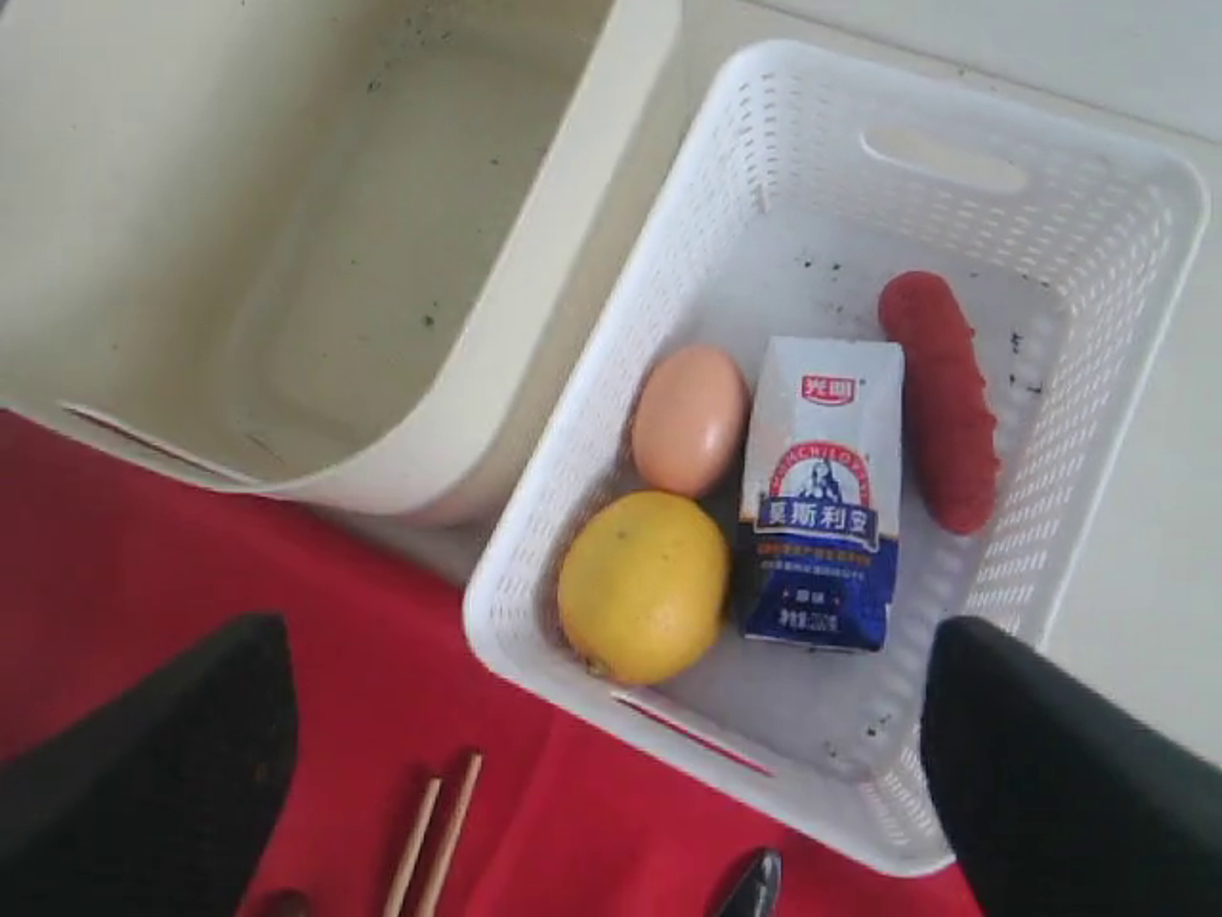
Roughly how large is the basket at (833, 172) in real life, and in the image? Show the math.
Actual size ~ 21.3 cm
Edge pixels: (688, 772), (976, 93)
Size in the image = sqrt((976 - 688)**2 + (772 - 93)**2) = 738 px
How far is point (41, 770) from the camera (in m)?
0.08
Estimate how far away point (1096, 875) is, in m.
0.07
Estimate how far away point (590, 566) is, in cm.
30.0
